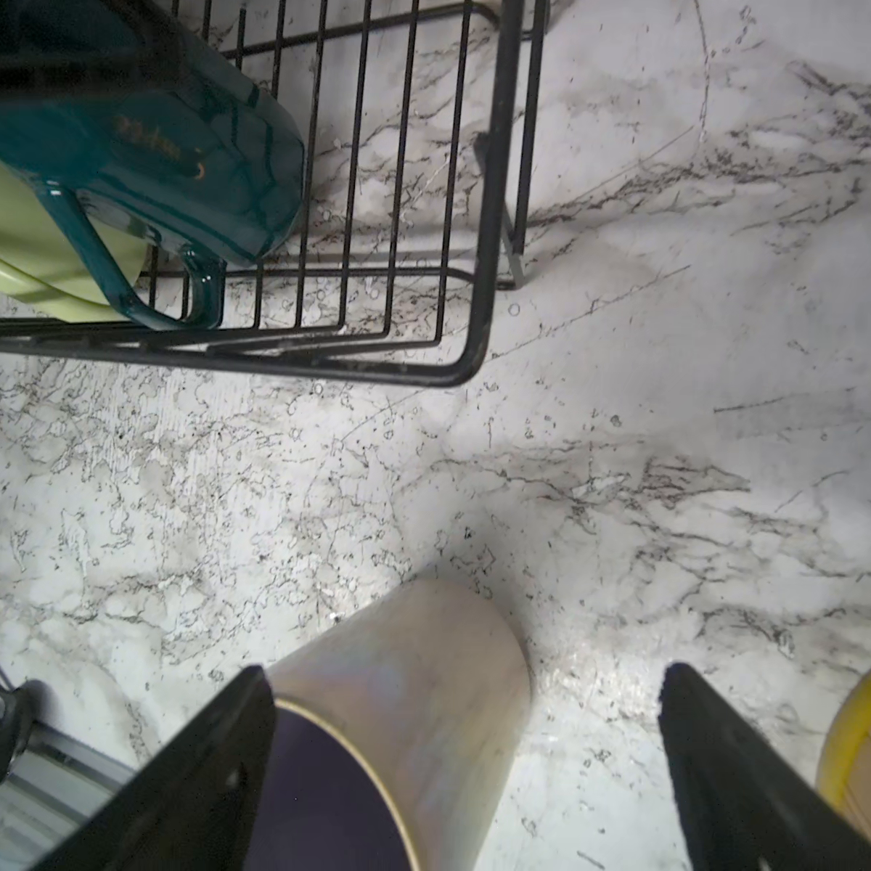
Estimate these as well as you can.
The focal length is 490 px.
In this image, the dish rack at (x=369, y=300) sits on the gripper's left.
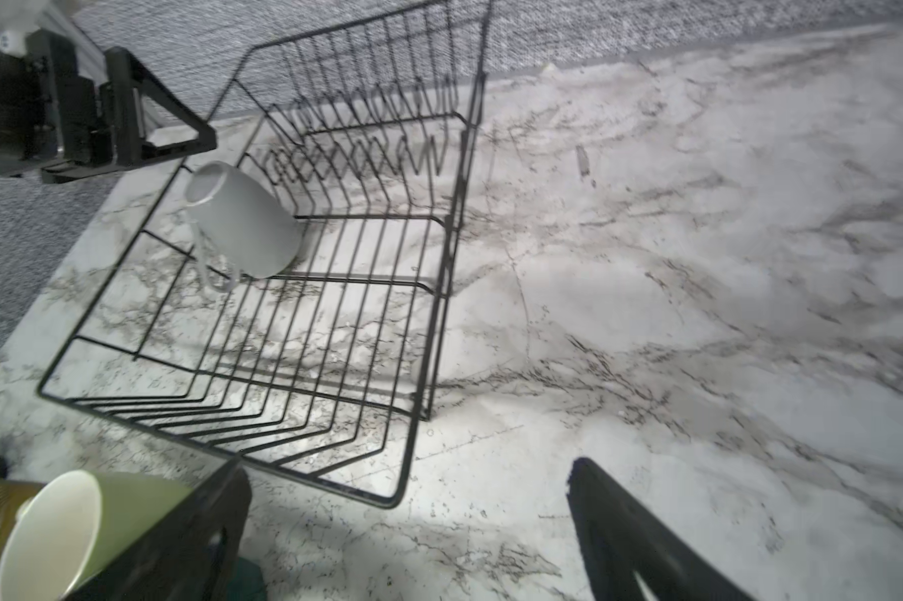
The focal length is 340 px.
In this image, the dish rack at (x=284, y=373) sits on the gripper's left.
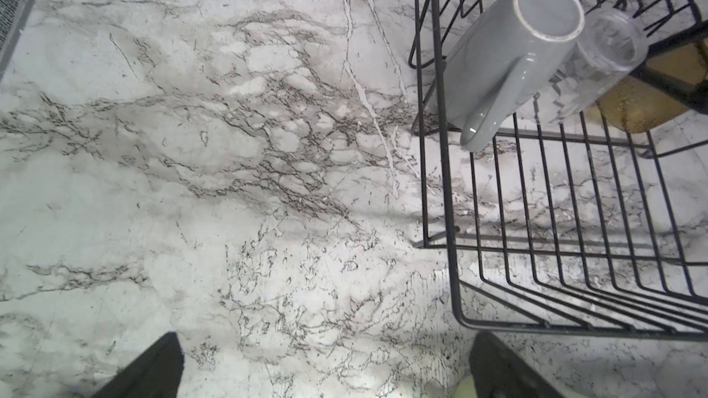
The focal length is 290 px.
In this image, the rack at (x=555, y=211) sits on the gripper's right.
